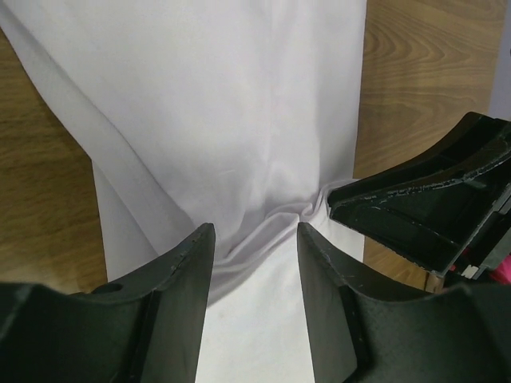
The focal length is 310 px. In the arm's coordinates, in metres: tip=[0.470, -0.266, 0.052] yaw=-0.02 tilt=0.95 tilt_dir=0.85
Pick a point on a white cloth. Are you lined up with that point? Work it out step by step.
White cloth: at (211, 111)
Spot straight below the gripper: (220, 218)
Offset right in the image ≈ 0.000 m
Offset up in the image ≈ 0.057 m
Image right, in the arm's axes = (cos(yaw), sin(yaw)) = (cos(-0.02), sin(-0.02)) = (1.000, -0.020)
Image up, in the arm's axes = (-sin(yaw), cos(yaw)) = (0.020, 1.000)
Move = offset right × image right + offset up × image up = 0.000 × (1.000, -0.020) + 0.057 × (0.020, 1.000) = (0.001, 0.057) m
Target = tip + move = (0.470, -0.266) + (0.001, 0.057) = (0.471, -0.209) m
Length of the move = √(0.001² + 0.057²) = 0.057 m
Lined up (within 0.02 m)? 0.057 ≥ 0.02, so no
